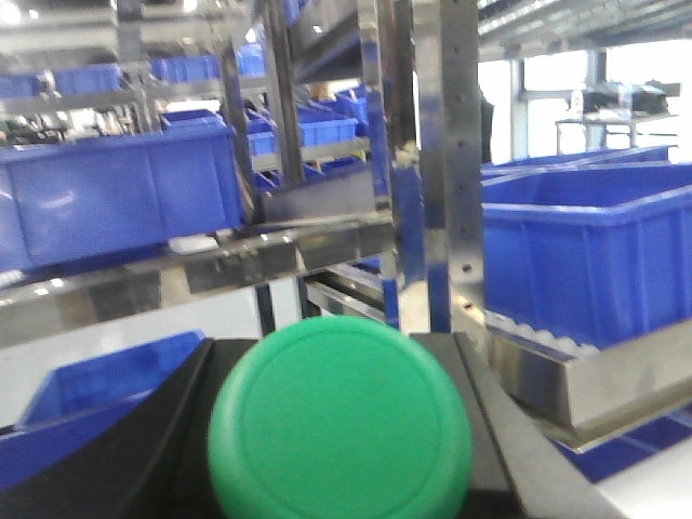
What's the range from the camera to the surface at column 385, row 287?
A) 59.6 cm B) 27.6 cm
A

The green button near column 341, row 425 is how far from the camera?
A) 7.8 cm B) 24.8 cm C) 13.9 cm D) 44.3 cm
A

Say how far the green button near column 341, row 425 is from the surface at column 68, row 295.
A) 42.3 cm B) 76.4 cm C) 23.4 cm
A

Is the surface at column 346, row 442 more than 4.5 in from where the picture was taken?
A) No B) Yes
A

